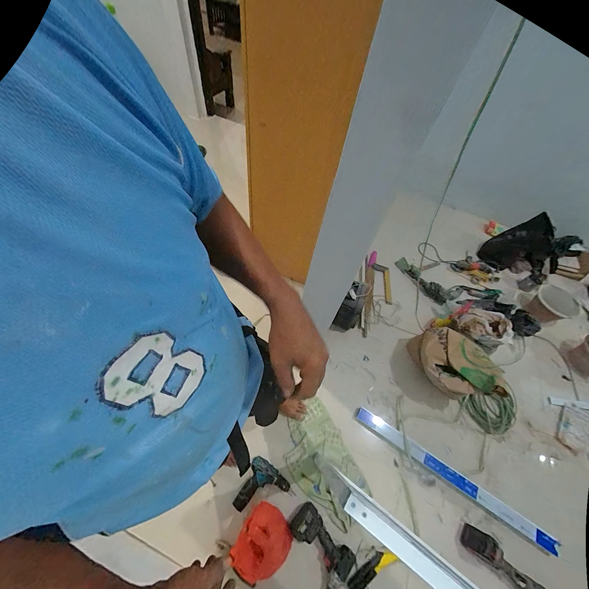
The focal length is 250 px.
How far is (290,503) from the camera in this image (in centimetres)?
100.0

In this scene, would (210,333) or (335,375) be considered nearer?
(210,333)

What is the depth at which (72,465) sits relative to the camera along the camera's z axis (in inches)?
6.38

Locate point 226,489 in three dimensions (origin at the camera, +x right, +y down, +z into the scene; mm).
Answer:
(-280, 799, 1028)

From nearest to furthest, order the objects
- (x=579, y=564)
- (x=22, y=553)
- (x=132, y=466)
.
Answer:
1. (x=132, y=466)
2. (x=22, y=553)
3. (x=579, y=564)

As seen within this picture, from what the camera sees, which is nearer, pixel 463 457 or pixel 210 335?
pixel 210 335

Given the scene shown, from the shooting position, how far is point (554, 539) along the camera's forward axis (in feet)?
3.247

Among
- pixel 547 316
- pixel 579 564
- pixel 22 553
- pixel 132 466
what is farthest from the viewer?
pixel 547 316

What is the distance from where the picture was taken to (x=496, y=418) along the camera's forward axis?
1251 millimetres

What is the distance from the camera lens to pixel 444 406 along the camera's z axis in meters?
1.282

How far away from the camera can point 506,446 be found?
3.870 feet

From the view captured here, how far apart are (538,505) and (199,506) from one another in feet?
4.620

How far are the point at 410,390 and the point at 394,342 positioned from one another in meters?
0.265

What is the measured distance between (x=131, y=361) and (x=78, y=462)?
68 millimetres

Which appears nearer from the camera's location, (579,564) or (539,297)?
(579,564)

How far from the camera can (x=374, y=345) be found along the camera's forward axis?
57.36 inches

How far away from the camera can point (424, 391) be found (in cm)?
133.0

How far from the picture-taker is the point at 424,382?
1358 mm

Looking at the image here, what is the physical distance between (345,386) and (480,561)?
79.8 cm

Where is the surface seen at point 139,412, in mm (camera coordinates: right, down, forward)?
(-120, 91, 193)

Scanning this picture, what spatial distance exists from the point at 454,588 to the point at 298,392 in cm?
47.4

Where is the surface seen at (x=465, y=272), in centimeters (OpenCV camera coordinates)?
(119.4, -15.7, 174.7)

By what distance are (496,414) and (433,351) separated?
475 millimetres
